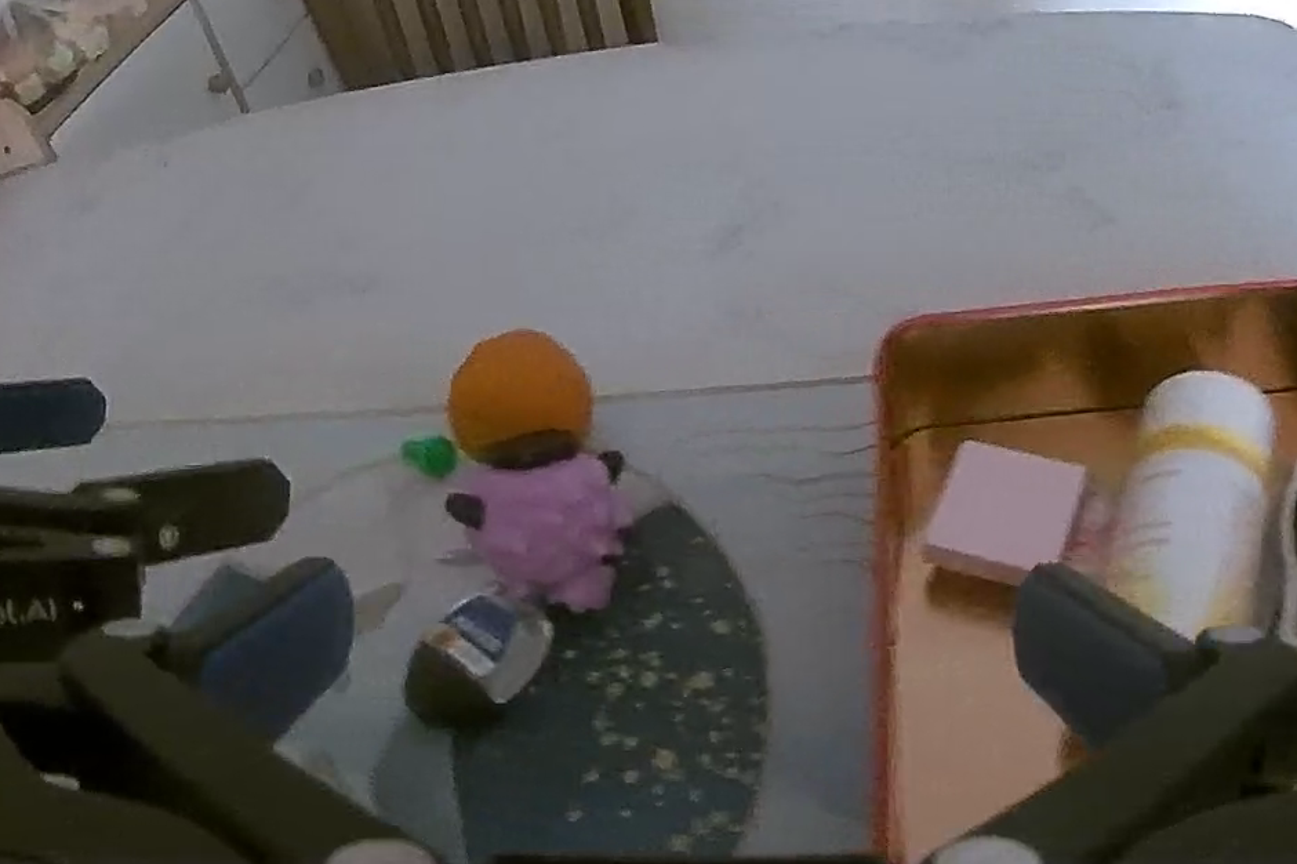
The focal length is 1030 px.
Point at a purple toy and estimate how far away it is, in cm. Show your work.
Location: (552, 526)
Endpoints: (474, 547), (627, 527)
Apparent span = √((627 − 474)² + (547 − 527)²) = 154 px
True span ≈ 5.0 cm
Depth = focal length × true span / apparent span = 1030 × 5.0 / 154 = 33.4 cm
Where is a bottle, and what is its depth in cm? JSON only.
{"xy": [1195, 496], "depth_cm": 25.2}
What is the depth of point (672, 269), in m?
0.459
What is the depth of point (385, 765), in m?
0.304
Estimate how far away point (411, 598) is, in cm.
35.4
